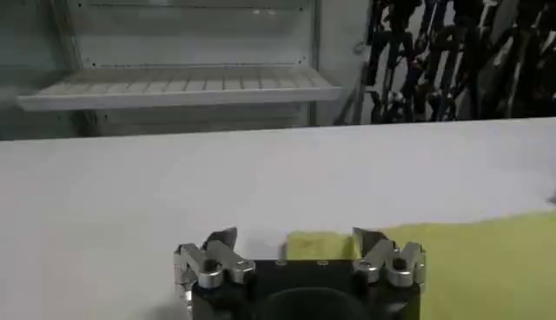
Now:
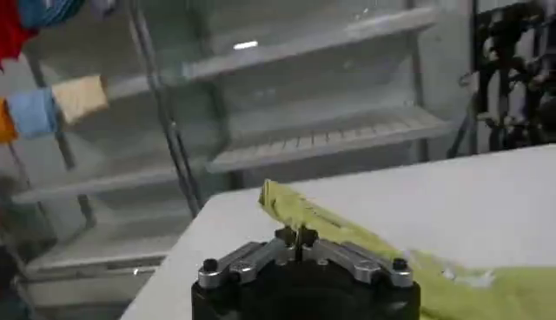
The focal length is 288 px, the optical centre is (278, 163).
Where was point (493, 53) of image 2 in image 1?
[388, 23]
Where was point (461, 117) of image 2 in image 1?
[351, 86]
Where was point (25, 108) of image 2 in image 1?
out of view
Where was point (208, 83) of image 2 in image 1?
out of view
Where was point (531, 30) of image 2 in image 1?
[423, 6]
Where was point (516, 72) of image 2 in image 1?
[403, 47]
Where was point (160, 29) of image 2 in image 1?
out of view
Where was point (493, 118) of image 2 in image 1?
[377, 92]
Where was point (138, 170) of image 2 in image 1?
out of view
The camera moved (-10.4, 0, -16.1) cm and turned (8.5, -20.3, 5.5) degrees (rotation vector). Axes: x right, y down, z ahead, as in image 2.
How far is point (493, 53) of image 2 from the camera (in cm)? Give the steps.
In image 1: (388, 23)
Lens distortion: small
Without the rotation = (388, 23) rotated by (-8.5, 20.3, -5.5) degrees = (500, 33)
Shift in y = 33 - 53 = -20 px
Pixels from centre = 33 - 163 = -130 px
Depth = (focal length * move down - pixels from centre * move ahead) / shift = (288 * 0 - (-130) * (-16.1)) / (-20) = (0 - 2093) / (-20) = -2093 / (-20) = 104.7 cm
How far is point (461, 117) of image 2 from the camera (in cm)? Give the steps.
In image 1: (351, 86)
Lens distortion: small
Without the rotation = (351, 86) rotated by (-8.5, 20.3, -5.5) degrees = (464, 109)
Shift in y = 109 - 117 = -8 px, too small to triangulate
Depth by eye ≈ 88.2 cm
